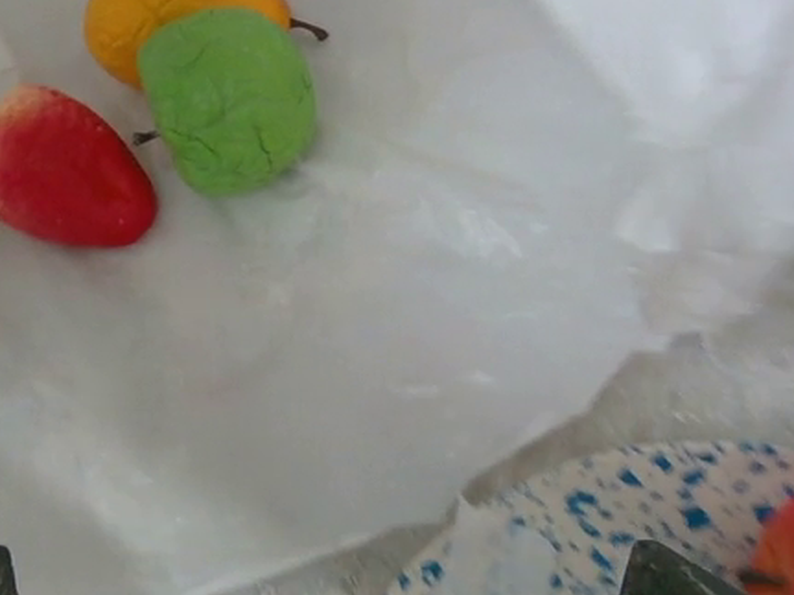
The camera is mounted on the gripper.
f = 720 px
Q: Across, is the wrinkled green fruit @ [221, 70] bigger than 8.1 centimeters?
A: no
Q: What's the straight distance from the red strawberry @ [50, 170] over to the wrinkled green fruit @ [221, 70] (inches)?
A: 3.1 inches
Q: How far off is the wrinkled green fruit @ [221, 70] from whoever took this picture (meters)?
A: I'd say 0.248 meters.
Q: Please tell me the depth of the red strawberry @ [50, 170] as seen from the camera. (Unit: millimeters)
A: I'd estimate 272 millimeters.
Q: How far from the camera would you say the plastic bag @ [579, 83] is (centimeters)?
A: Looks like 29.7 centimeters.
